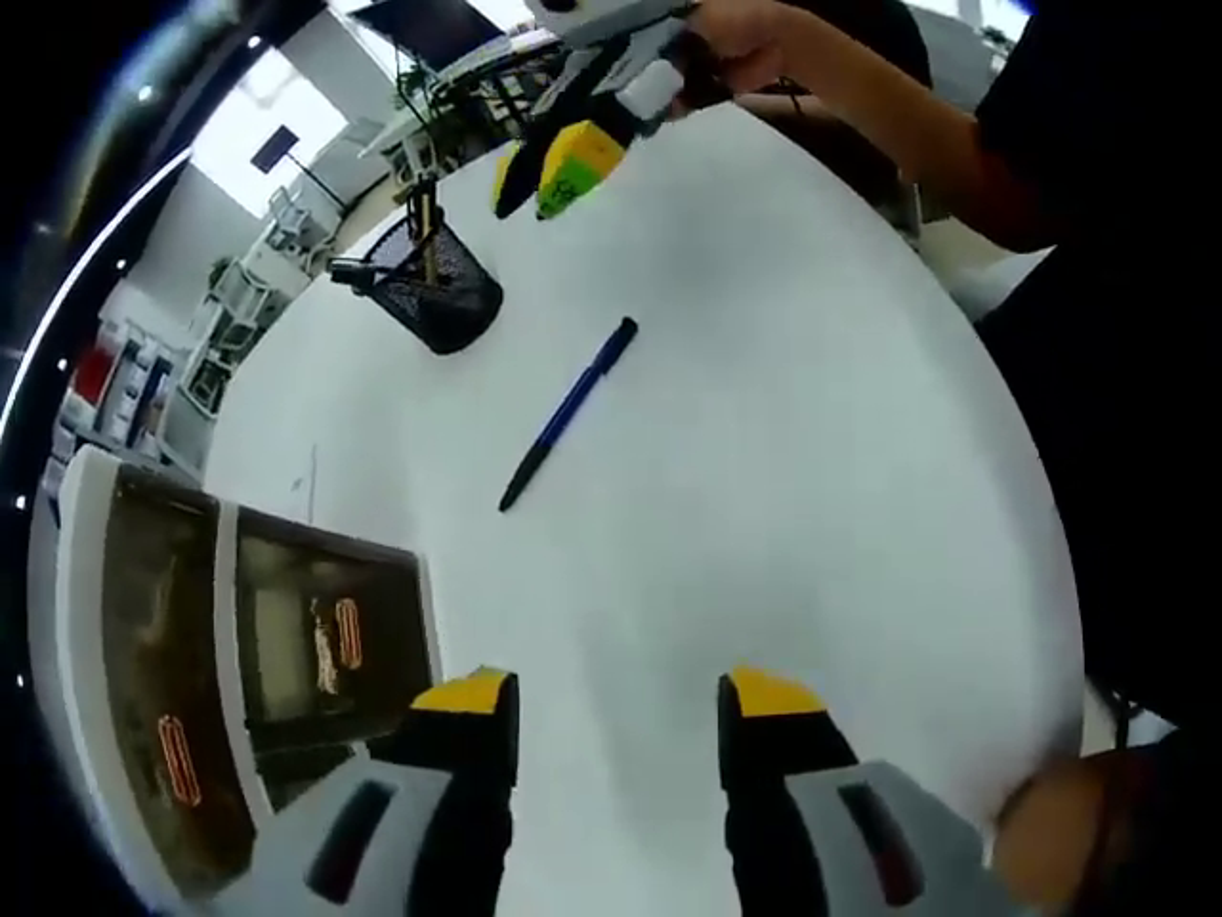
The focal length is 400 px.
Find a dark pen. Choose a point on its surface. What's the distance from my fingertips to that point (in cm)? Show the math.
Where the fingertips would meet: at (611, 641), depth ≈ 12.4 cm
Dark pen: at (625, 333), depth ≈ 25.8 cm
Ahead = object depth - fingertip depth = 25.8 - 12.4 = 13.4 cm
Right of the fingertips ≈ 0.6 cm
Down from the fingertips ≈ -15.3 cm
Distance = √(ahead² + right² + down²) = √(13.4² + 0.6² + (-15.3)²) = 20.3 cm
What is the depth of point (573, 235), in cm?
31.7
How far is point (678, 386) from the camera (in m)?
0.241
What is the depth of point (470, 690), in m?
0.089
